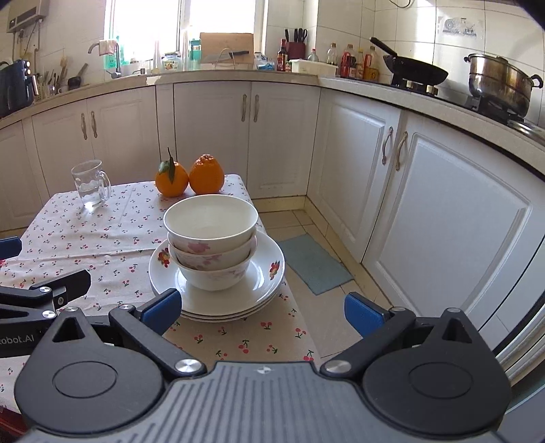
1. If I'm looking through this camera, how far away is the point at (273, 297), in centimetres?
about 30.6 cm
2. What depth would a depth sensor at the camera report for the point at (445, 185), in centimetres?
about 58.1 cm
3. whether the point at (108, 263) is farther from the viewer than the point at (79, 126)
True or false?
false
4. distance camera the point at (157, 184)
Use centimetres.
about 52.7 cm
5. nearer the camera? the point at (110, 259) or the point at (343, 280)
the point at (110, 259)
